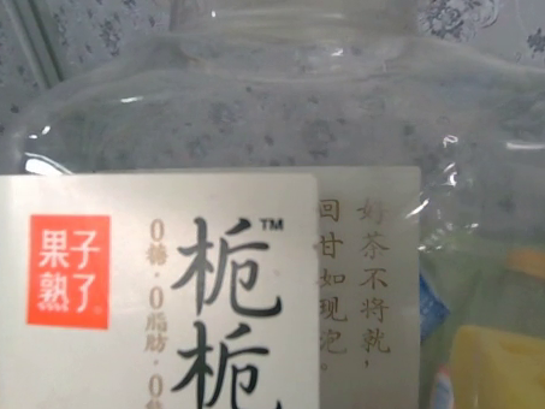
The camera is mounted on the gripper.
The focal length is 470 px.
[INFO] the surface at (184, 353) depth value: 4.8cm
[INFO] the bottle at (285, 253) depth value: 4.8cm
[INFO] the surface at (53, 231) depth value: 4.9cm
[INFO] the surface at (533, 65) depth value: 28.9cm
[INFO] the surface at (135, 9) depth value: 50.1cm
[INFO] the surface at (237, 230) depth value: 4.8cm
